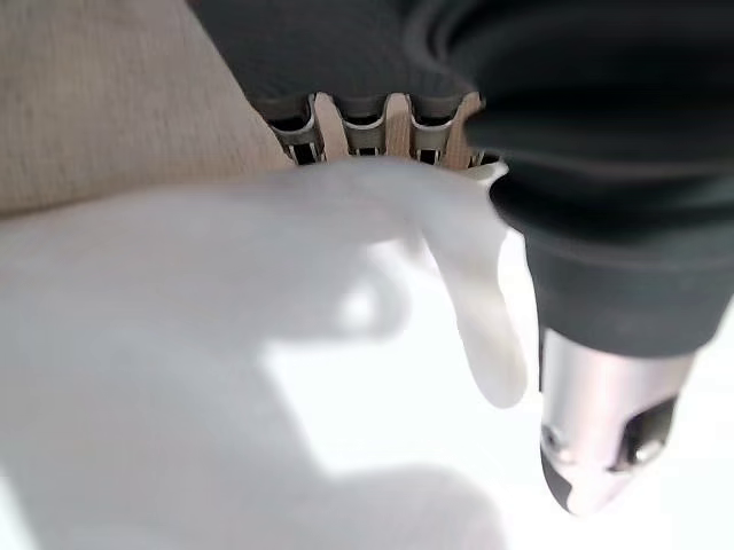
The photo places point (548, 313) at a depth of 9.8 centimetres.
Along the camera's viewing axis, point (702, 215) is 6.6 centimetres out.
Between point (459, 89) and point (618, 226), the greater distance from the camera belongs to point (459, 89).
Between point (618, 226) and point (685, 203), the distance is 1.1 centimetres.
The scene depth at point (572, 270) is 8.5 centimetres.
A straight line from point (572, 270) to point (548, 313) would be 1.7 centimetres long.
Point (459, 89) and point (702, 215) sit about 6.7 centimetres from each other.
